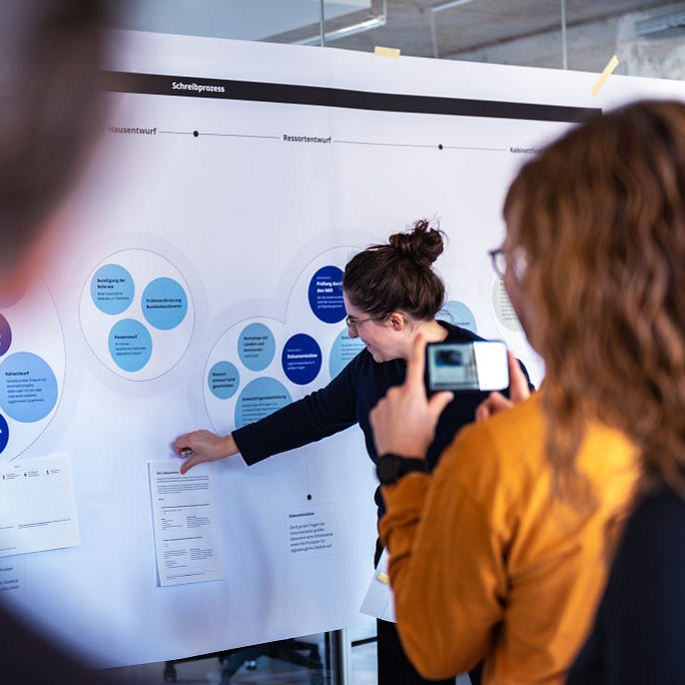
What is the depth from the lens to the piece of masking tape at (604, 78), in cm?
372.3
